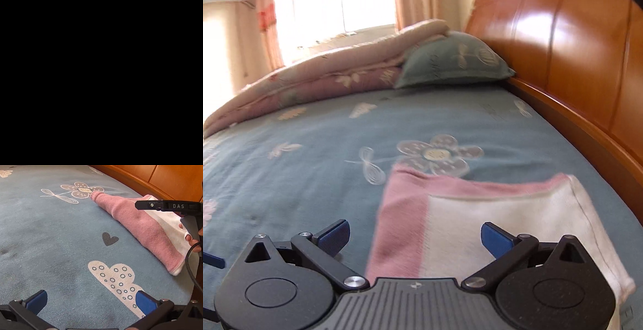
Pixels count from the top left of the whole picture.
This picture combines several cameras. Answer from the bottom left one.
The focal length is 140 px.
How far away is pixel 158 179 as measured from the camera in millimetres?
545

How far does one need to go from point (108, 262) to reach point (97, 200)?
7.12 inches

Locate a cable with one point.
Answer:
[197,284]

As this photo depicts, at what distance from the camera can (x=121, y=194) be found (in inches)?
19.60

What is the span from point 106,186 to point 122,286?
43.3 cm

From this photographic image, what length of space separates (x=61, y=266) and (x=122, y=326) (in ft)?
0.410

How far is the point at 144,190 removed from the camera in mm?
600

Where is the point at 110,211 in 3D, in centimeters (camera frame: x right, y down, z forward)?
(2.2, -8.8, 32.3)

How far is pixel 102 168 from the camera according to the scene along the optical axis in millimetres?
696

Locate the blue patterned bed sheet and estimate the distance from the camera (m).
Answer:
(29,227), 0.229 m

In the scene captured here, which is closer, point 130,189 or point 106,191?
point 106,191

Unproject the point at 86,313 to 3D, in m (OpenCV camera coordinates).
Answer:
(-0.018, 0.084, 0.160)

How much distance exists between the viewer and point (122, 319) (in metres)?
0.169

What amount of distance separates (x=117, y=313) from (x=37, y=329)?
0.139 meters

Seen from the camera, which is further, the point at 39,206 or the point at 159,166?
the point at 159,166

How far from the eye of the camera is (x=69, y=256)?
215 millimetres

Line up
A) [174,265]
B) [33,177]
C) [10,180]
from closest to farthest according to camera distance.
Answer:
[174,265]
[10,180]
[33,177]

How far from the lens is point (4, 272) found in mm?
154

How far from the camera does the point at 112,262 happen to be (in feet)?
0.775
